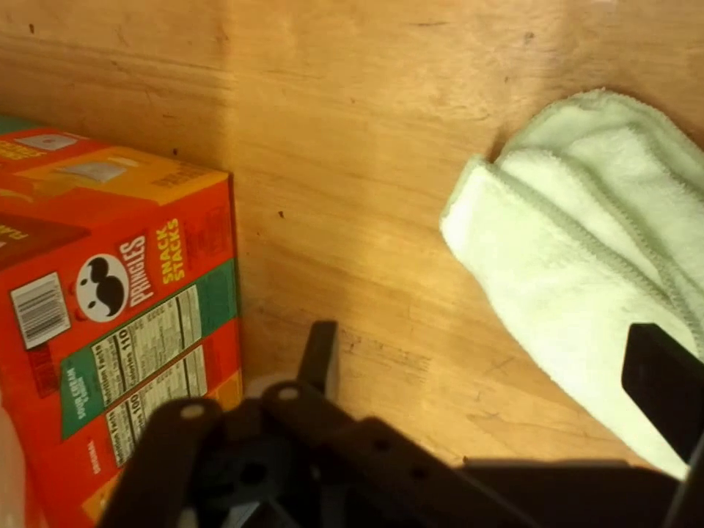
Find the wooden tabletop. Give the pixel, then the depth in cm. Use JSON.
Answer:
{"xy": [350, 147], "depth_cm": 32.3}

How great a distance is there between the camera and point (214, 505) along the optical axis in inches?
4.37

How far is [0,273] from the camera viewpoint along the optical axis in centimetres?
24.9

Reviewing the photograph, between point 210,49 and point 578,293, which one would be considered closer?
point 578,293

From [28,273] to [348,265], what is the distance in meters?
0.177

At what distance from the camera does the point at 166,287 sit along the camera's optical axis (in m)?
0.343

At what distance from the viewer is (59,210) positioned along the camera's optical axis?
11.83 inches

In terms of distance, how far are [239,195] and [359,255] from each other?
98 millimetres

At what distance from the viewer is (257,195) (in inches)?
14.64

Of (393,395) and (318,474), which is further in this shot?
(393,395)

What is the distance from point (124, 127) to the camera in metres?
0.409

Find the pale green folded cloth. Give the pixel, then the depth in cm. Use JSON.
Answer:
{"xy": [636, 270], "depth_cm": 22.8}

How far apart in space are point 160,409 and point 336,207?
245 millimetres

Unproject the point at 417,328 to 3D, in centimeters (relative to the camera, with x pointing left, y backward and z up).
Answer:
(-4.3, -34.9, -4.2)

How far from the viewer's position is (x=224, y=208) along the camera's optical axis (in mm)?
375

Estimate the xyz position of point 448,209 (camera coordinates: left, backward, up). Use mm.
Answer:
(-50, -276, 28)

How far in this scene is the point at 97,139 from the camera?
41.7 centimetres

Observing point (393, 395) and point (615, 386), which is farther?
point (393, 395)

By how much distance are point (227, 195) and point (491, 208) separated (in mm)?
194
